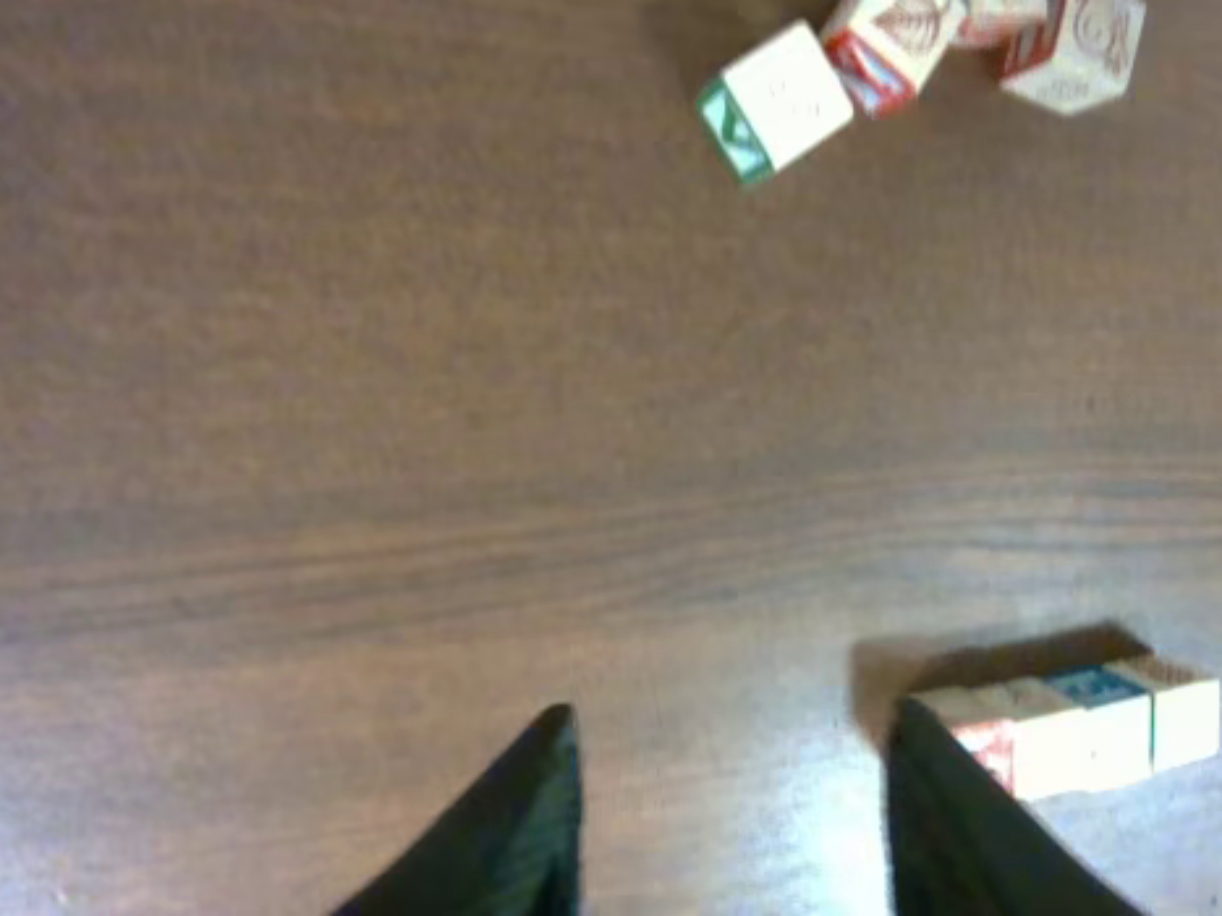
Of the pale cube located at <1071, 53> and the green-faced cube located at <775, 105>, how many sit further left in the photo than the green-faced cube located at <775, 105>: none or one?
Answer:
none
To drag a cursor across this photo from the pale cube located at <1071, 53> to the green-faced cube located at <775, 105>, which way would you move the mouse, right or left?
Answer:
left
